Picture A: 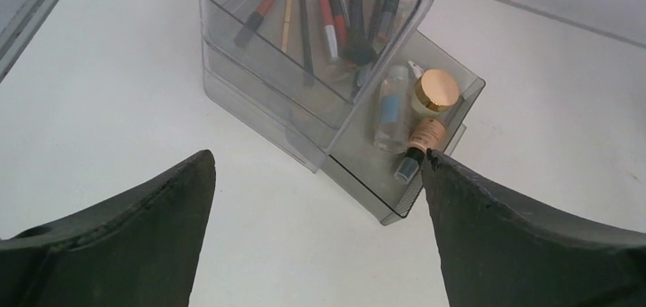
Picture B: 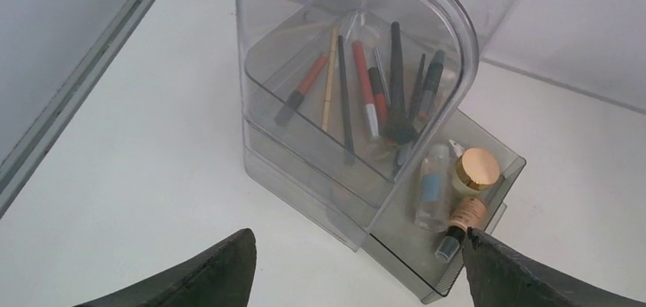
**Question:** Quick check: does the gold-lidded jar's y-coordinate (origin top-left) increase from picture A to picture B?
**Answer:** yes

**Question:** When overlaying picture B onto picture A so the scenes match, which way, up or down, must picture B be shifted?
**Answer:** up

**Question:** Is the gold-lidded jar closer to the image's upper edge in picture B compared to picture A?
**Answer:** no

